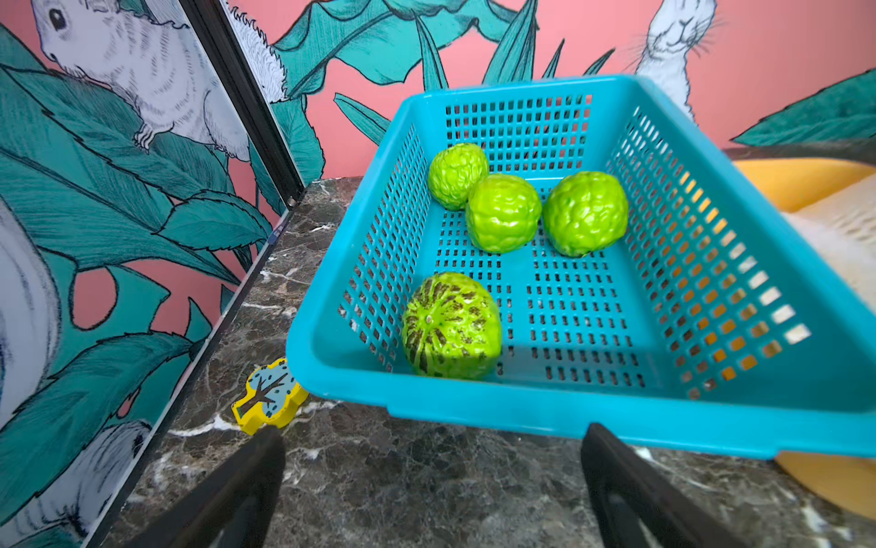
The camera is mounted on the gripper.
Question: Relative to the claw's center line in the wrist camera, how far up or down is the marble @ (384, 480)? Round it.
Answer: Down by 12 centimetres

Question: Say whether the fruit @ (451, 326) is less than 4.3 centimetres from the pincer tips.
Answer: No

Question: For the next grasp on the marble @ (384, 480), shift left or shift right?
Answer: Left

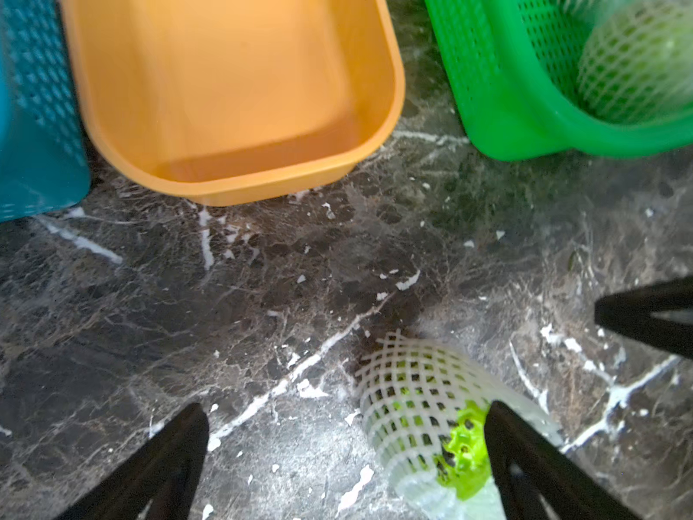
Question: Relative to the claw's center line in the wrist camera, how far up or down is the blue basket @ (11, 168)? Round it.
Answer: Up by 6 centimetres

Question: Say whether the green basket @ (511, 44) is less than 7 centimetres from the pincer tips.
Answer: No

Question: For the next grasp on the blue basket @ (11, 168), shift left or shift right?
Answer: Left

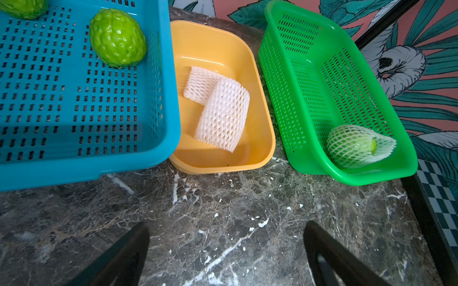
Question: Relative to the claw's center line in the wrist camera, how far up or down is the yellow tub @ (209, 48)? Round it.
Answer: Up by 9 centimetres

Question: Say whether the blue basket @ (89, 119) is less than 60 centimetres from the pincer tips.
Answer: Yes

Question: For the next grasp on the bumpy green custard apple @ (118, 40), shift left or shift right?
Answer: Left

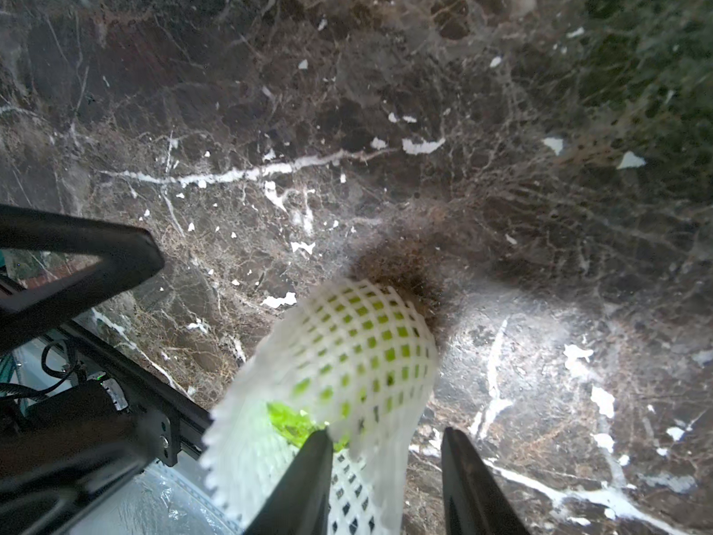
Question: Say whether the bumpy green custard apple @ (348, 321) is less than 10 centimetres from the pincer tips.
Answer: Yes

